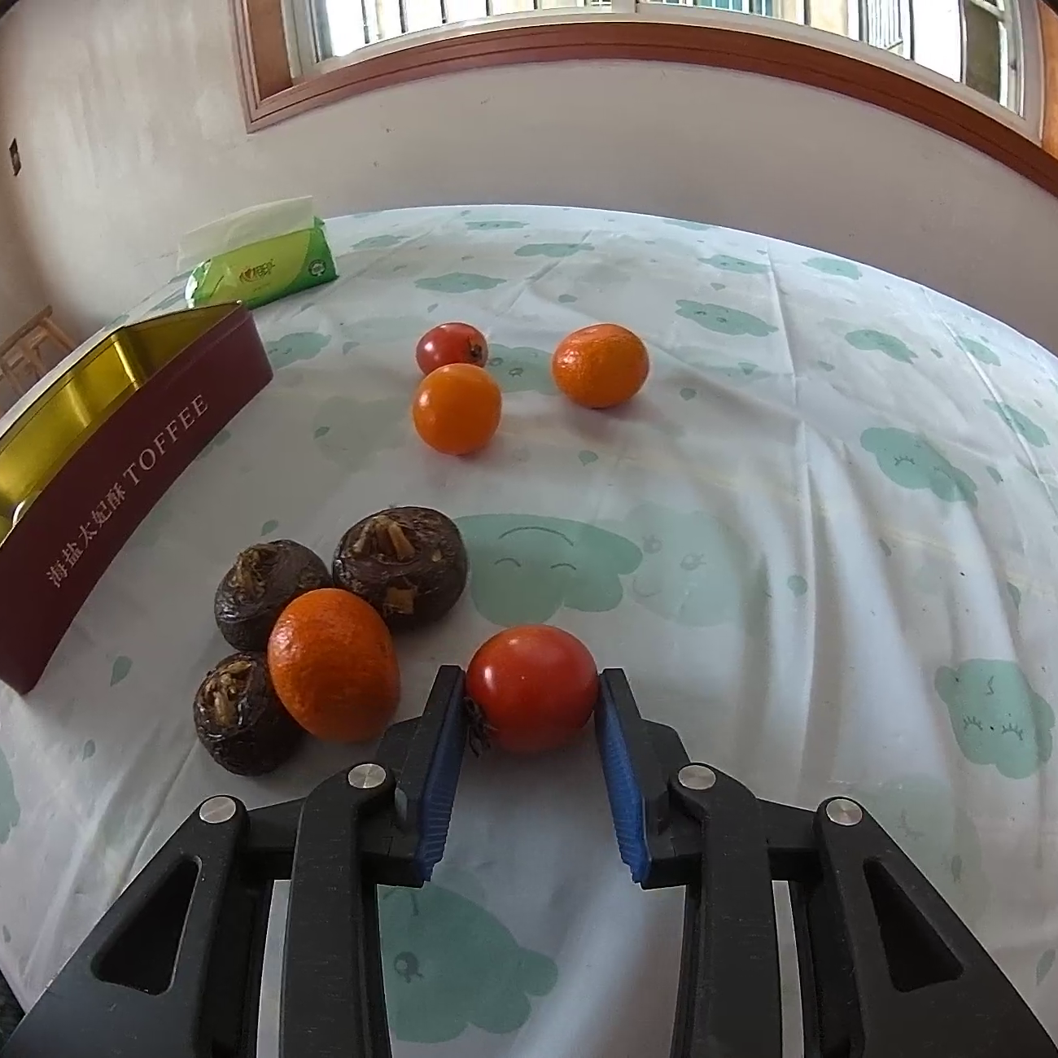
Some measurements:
Operator: the red tomato located at [533, 681], width
Roughly is fine.
Robot: 3 centimetres or so.
Operator: What's farther from the viewpoint: the red tomato located at [533, 681] or the green tissue pack located at [257, 255]?
Robot: The green tissue pack, by depth.
